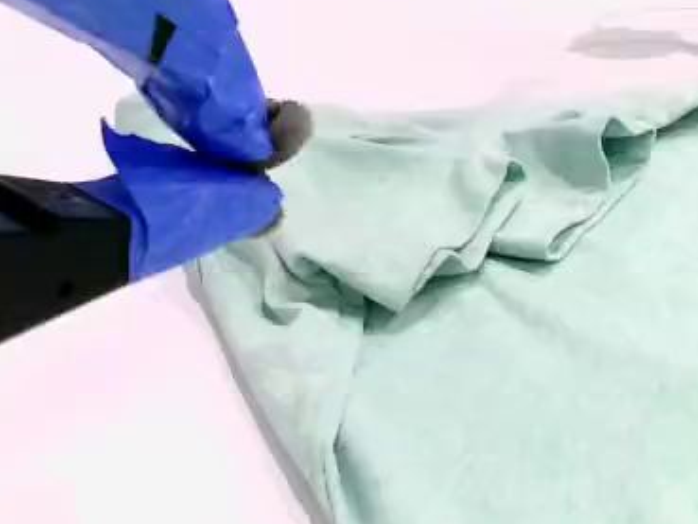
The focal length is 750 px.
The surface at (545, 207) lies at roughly 18.0 cm from the camera.
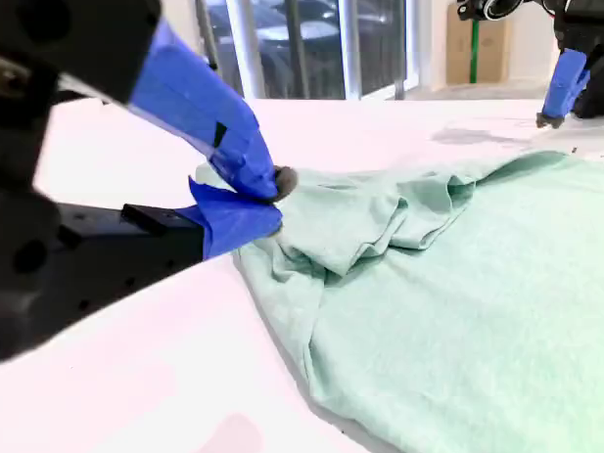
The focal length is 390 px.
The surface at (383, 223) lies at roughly 17.7 cm from the camera.
